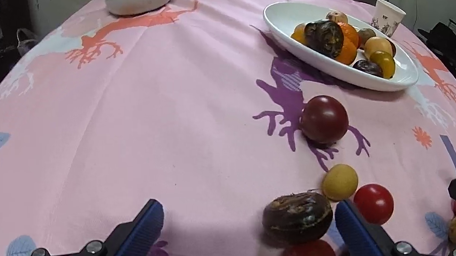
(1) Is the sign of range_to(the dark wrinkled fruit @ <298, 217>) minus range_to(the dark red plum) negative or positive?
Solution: negative
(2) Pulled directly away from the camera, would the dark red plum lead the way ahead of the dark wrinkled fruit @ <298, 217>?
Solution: yes
